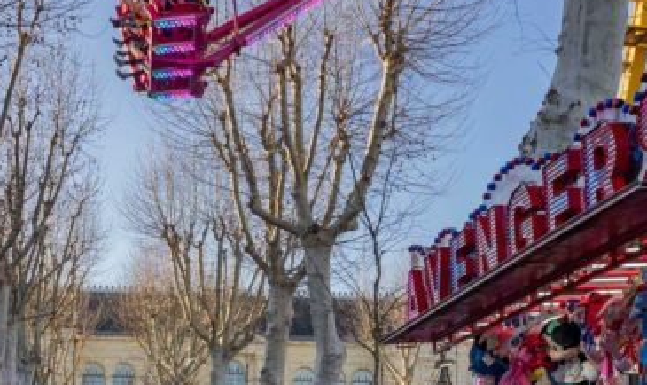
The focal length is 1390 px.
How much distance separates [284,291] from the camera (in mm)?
30941

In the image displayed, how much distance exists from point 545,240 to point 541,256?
688 mm

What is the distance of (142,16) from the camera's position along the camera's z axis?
77.3ft

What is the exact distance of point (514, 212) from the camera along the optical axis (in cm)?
950

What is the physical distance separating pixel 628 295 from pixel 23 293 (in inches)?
1092

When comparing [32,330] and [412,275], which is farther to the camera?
[32,330]

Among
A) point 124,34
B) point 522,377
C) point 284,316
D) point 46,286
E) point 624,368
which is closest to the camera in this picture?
point 624,368

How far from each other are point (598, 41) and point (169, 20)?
43.5 ft

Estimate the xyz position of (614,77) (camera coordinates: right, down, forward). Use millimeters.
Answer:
(2419, -957, 11693)

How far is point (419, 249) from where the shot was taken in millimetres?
13232

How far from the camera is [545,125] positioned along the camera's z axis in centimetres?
1185

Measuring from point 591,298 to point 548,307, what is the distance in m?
1.31

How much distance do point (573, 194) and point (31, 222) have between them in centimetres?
2694

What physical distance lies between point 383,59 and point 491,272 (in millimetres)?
17733

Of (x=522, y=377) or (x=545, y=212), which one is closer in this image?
(x=545, y=212)

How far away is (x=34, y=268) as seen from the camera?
38591 mm

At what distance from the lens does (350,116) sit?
3019 centimetres

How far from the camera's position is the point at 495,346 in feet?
42.5

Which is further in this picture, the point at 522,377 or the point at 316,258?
the point at 316,258

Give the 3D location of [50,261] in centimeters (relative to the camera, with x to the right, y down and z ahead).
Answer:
(-913, 231, 4606)

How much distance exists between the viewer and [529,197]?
9160 mm

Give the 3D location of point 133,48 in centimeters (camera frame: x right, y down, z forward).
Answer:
(-323, -244, 2361)

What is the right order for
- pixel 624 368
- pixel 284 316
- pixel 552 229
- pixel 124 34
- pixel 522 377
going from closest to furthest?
pixel 552 229 → pixel 624 368 → pixel 522 377 → pixel 124 34 → pixel 284 316
